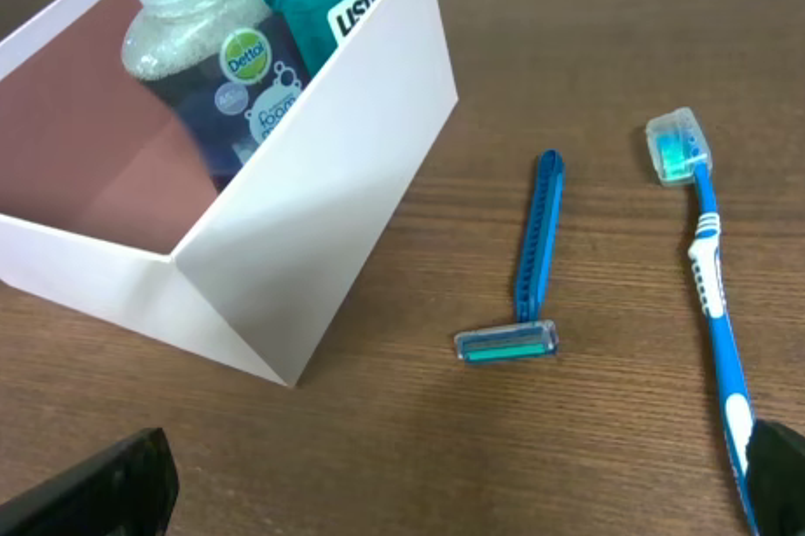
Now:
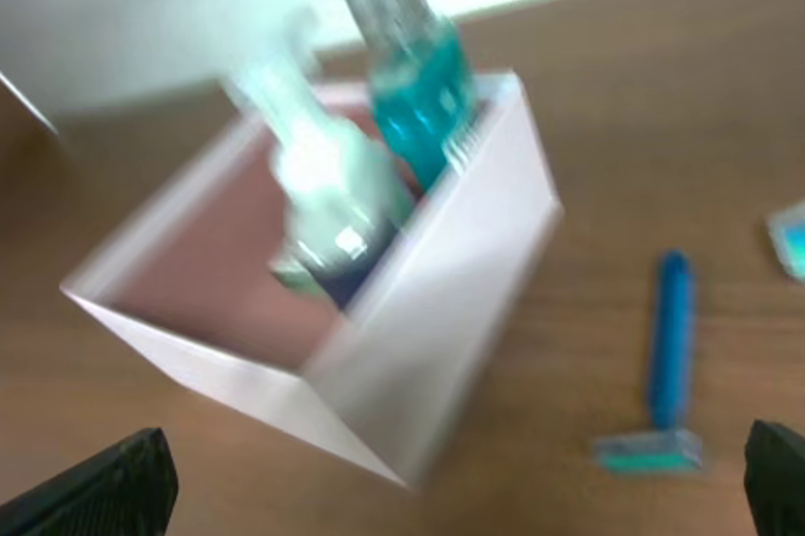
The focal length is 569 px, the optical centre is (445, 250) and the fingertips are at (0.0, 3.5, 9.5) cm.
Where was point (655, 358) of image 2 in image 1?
[525, 255]
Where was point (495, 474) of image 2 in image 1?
[365, 370]
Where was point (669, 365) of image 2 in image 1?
[537, 262]
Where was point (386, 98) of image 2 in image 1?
out of view
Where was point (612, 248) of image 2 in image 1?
[496, 147]
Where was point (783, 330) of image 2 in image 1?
[645, 231]
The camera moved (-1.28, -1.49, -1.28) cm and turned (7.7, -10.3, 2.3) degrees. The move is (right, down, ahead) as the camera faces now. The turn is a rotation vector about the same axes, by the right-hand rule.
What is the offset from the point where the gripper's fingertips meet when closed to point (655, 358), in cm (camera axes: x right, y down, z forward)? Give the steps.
Same point in image 1: (525, 255)
Lens distortion: small
With the camera's turn undone = (525, 255) rotated by (-7.7, 10.3, -2.3) degrees = (636, 329)
Parallax in y = 329 - 358 = -29 px
Pixels from centre = 329 - 250 = 79 px
Depth = (focal length * move down - pixels from centre * move ahead) / parallax = (569 * (-1.49) - 79 * (-1.28)) / (-29) = (-847.81 - (-101.12)) / (-29) = -746.69 / (-29) = 25.7 cm
Right of the camera = (x - centre x) * depth / focal length = (655 - 445) * 25.7 / 569 = 9.5 cm
Down from the camera = (y - centre y) * depth / focal length = (358 - 250) * 25.7 / 569 = 4.9 cm
From the fingertips = (right, down, depth) - fingertips = (9.5, 4.9, 25.7) - (0.0, 3.5, 9.5) = (9.5, 1.4, 16.2) cm
Would closing now pinch that exact spot? no
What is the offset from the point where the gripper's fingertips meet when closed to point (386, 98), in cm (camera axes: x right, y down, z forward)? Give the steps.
Same point in image 1: out of view, so can't triangulate
Depth by eye: about 24.6 cm
Right of the camera = (x - centre x) * depth / focal length = (386 - 445) * 24.6 / 569 = -2.6 cm
Down from the camera = (y - centre y) * depth / focal length = (98 - 250) * 24.6 / 569 = -6.6 cm
From the fingertips = (right, down, depth) - fingertips = (-2.6, -6.6, 24.6) - (0.0, 3.5, 9.5) = (-2.6, -10.1, 15.1) cm
Would closing now pinch that exact spot? no
